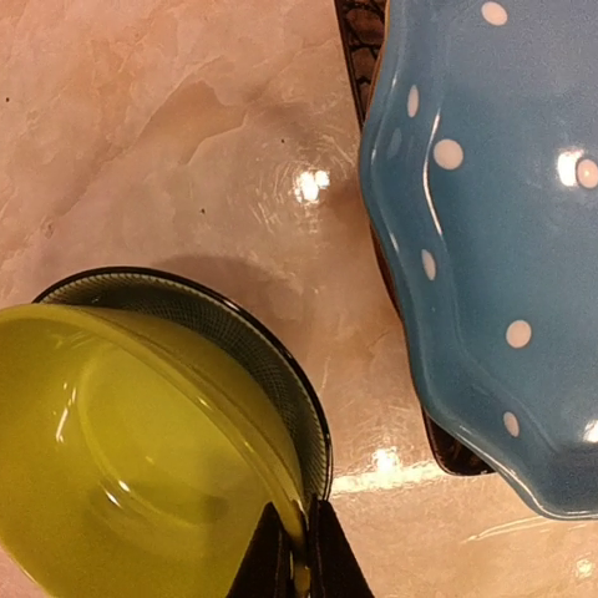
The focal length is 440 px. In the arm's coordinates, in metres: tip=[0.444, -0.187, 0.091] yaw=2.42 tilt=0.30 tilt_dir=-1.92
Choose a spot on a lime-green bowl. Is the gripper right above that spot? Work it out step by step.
Lime-green bowl: pixel (125, 455)
Spot straight below the gripper: (303, 481)
Offset right in the picture ≈ -0.065 m
Offset up in the picture ≈ -0.012 m, after correcting for the viewing angle (in raw pixels, the point is above the landing spot)
Picture right, in the arm's axes = (cos(yaw), sin(yaw)) = (cos(2.42), sin(2.42)) = (-0.751, 0.661)
Picture up, in the arm's axes = (-sin(yaw), cos(yaw)) = (-0.661, -0.751)
Move = offset right × picture right + offset up × picture up = -0.065 × (-0.751, 0.661) + (-0.012) × (-0.661, -0.751) = (0.057, -0.034) m
Goal = tip + move = (0.444, -0.187) + (0.057, -0.034) = (0.501, -0.221) m
Distance to move = √(0.057² + (-0.034)²) = 0.066 m
Lined up (within 0.02 m)? 0.066 ≥ 0.02, so no
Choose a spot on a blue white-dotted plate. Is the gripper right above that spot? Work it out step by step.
Blue white-dotted plate: pixel (523, 158)
Spot straight below the gripper: (303, 481)
Offset right in the picture ≈ 0.056 m
Offset up in the picture ≈ 0.083 m
Picture right, in the arm's axes = (cos(yaw), sin(yaw)) = (cos(2.42), sin(2.42)) = (-0.751, 0.661)
Picture up, in the arm's axes = (-sin(yaw), cos(yaw)) = (-0.661, -0.751)
Move = offset right × picture right + offset up × picture up = 0.056 × (-0.751, 0.661) + 0.083 × (-0.661, -0.751) = (-0.097, -0.025) m
Goal = tip + move = (0.444, -0.187) + (-0.097, -0.025) = (0.347, -0.212) m
Distance to move = √((-0.097)² + (-0.025)²) = 0.100 m
Lined up (within 0.02 m)? 0.100 ≥ 0.02, so no
